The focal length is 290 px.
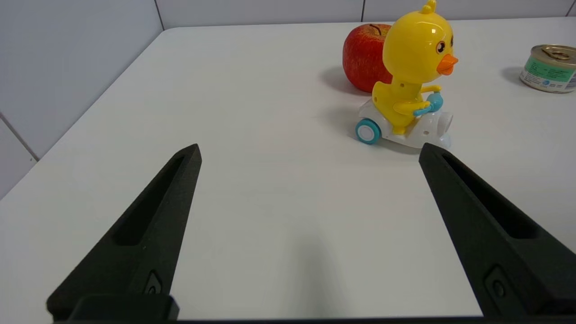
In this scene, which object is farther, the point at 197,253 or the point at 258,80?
the point at 258,80

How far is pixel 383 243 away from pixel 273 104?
0.707 feet

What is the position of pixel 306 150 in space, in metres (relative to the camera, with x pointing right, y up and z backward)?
(0.014, 0.016, -0.289)

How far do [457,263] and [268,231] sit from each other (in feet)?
0.436

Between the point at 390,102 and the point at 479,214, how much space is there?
19.3 centimetres

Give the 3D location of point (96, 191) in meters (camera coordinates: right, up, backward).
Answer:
(-0.173, -0.022, -0.255)

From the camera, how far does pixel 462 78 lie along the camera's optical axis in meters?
0.393

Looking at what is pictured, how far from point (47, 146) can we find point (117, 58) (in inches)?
7.63

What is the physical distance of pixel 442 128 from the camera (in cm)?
25.3

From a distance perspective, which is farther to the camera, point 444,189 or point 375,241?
point 375,241

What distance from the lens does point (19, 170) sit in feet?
0.878

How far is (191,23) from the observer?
59.1 cm

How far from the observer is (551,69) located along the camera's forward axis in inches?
13.68

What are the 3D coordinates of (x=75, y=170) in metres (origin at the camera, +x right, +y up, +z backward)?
(-0.208, -0.004, -0.276)

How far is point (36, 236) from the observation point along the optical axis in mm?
221

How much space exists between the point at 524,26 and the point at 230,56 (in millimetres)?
550

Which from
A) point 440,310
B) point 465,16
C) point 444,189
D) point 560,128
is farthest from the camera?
point 465,16

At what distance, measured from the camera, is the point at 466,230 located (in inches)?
3.56

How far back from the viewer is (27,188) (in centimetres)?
26.0

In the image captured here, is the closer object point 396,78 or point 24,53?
point 396,78

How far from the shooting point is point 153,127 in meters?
0.328

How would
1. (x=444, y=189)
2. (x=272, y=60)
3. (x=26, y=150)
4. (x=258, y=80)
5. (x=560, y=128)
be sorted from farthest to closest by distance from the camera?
(x=272, y=60) → (x=258, y=80) → (x=560, y=128) → (x=26, y=150) → (x=444, y=189)
